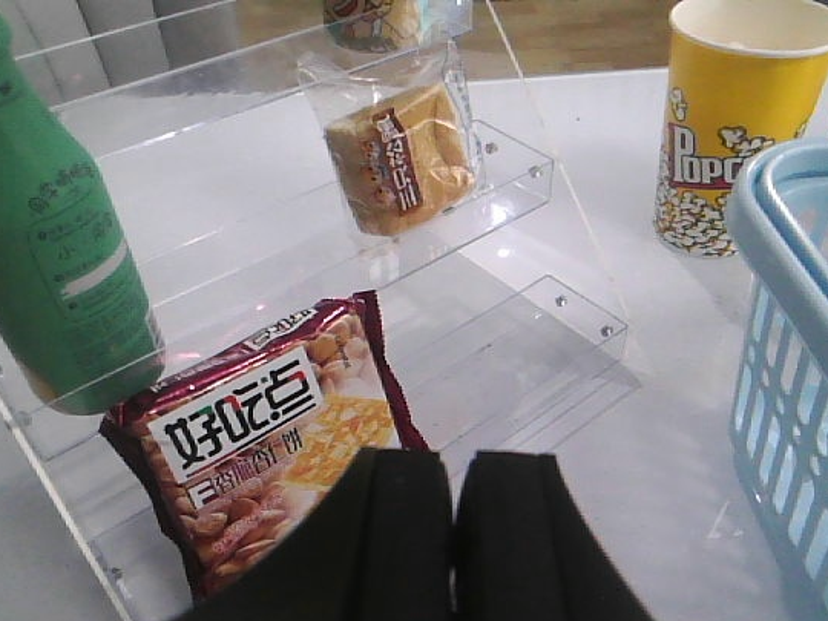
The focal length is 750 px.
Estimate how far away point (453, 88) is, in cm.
46.0
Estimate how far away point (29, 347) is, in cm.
34.0
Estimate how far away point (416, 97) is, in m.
0.44
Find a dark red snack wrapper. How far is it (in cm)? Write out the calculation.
Pixel: (239, 440)
Opposite edges: (153, 505), (389, 372)
Size in pixels = √((389 − 153)² + (505 − 372)²) = 271 px
True size ≈ 13.4 cm
Distance from the camera = focal length × true size ÷ size in pixels = 750 × 13.4 ÷ 271 = 37.1 cm
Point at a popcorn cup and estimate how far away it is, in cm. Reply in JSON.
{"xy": [749, 60], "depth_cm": 49.6}
